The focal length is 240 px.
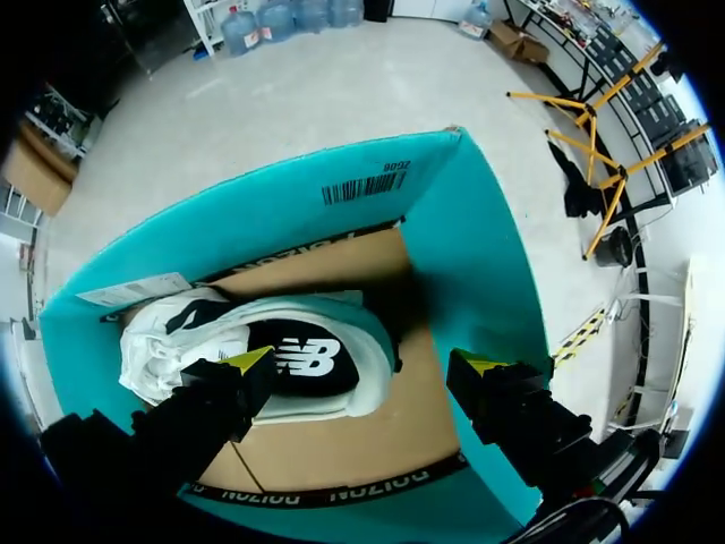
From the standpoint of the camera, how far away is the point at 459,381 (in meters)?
0.095

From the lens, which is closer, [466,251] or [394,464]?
[466,251]

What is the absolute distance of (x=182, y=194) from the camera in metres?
0.219

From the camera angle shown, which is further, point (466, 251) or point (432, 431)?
point (432, 431)

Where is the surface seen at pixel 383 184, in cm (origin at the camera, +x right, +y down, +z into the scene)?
(0.9, -4.2, 11.6)

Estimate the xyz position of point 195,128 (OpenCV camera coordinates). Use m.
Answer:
(-0.238, -0.195, 0.232)

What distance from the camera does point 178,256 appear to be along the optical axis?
116 millimetres

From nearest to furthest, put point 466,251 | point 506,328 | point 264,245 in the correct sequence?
point 506,328 < point 466,251 < point 264,245

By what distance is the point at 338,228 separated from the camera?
0.571ft

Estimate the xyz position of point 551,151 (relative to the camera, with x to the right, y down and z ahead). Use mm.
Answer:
(300, -187, 264)

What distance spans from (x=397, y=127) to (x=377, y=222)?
140 mm

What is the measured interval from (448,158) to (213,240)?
0.434 ft

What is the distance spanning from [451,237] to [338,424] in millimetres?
204

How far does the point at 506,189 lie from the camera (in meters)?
0.245

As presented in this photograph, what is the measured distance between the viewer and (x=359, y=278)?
22.2 centimetres

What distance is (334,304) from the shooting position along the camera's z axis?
0.468 ft

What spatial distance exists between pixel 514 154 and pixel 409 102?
0.158 metres

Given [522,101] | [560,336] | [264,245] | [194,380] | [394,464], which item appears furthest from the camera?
[522,101]

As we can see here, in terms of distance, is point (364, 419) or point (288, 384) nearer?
point (288, 384)

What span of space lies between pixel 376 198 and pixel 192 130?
0.308 m

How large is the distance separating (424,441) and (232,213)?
0.879 ft

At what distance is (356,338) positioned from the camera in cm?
11.0

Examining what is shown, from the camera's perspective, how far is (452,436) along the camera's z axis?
0.667ft
